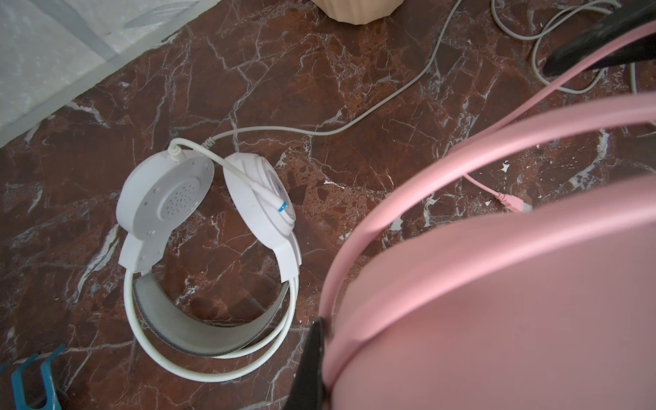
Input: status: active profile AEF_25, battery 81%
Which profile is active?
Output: AEF_25
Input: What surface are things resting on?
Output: A reddish-brown, marble-patterned surface
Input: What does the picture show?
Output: A white headset with a cable lies on a reddish-brown marbled surface, next to a large pink object with curved edges.
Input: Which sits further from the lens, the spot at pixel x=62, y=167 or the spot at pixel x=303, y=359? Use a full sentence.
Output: Between the spot at pixel x=62, y=167 and the spot at pixel x=303, y=359, the one that lies farther from the camera is the spot at pixel x=62, y=167.
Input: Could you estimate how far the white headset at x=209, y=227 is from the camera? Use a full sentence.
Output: Seen from the camera, the white headset at x=209, y=227 lies at a depth of 11.4 in.
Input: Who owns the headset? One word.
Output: Unknown
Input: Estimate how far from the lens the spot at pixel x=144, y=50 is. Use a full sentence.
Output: Seen from the camera, the spot at pixel x=144, y=50 lies at a depth of 12.4 in.
